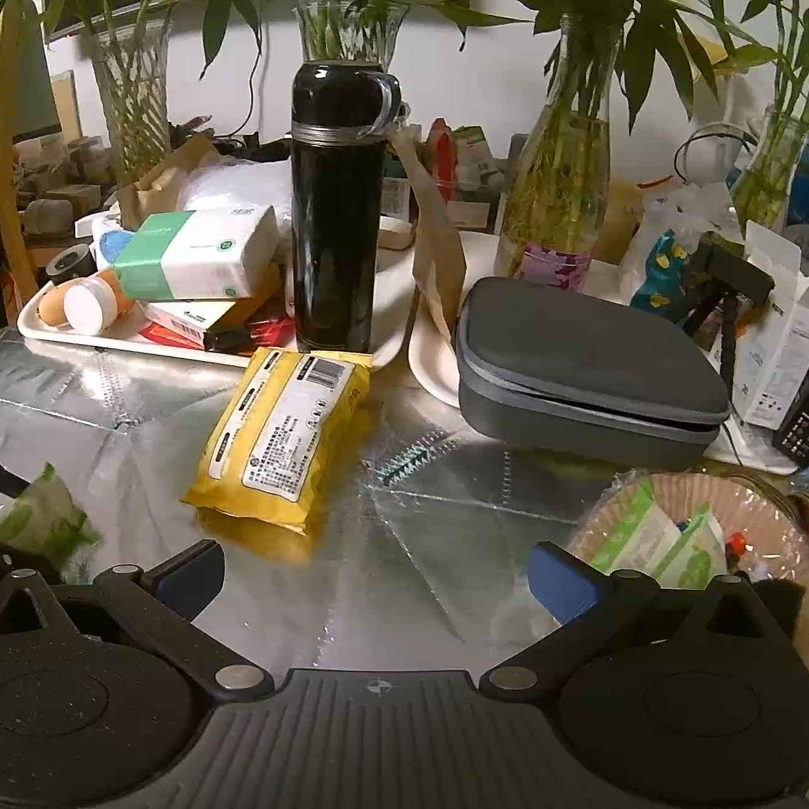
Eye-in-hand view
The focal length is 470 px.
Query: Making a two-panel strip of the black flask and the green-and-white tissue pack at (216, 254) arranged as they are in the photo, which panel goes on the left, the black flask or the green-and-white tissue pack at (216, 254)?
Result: the green-and-white tissue pack
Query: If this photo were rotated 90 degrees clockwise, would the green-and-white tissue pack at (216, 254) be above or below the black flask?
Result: above
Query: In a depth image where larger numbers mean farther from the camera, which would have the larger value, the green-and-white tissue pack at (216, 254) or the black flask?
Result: the green-and-white tissue pack
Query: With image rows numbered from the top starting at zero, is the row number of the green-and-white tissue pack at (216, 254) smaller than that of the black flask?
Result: no
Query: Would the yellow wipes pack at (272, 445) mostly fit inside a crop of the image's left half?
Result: yes
